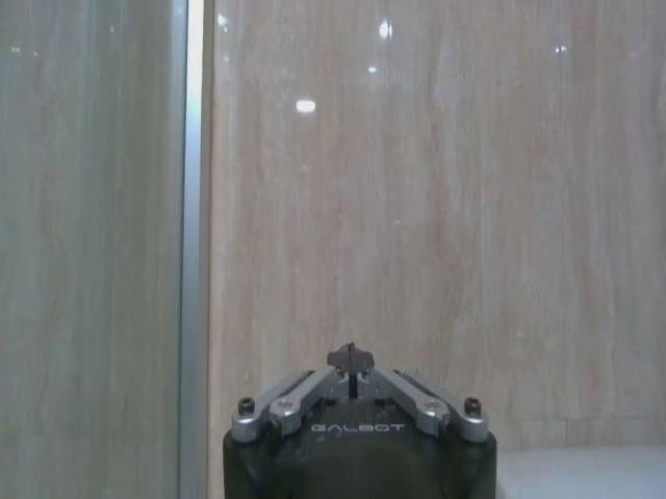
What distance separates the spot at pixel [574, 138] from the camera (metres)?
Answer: about 0.567 m
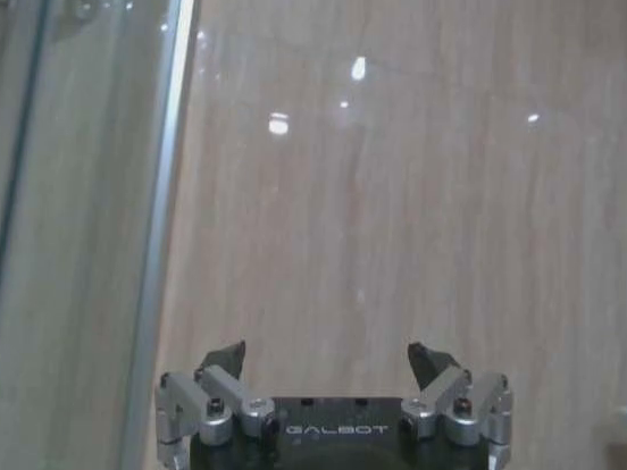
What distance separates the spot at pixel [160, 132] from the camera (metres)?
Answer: about 0.705 m
